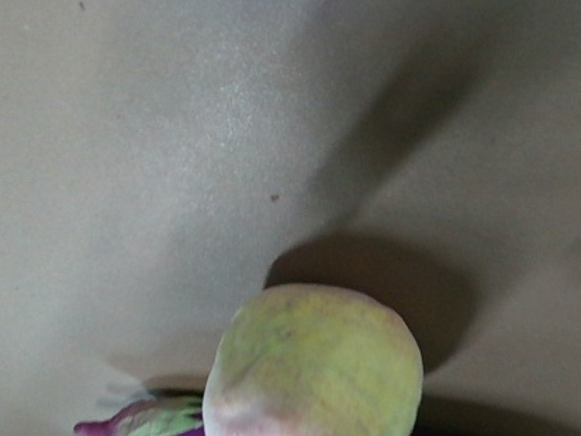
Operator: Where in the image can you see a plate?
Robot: No plate in view, so I can't say.
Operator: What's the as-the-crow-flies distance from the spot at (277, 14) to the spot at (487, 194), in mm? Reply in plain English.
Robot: ~77 mm
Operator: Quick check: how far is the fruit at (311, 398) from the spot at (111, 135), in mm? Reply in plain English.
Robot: Somewhere around 108 mm.
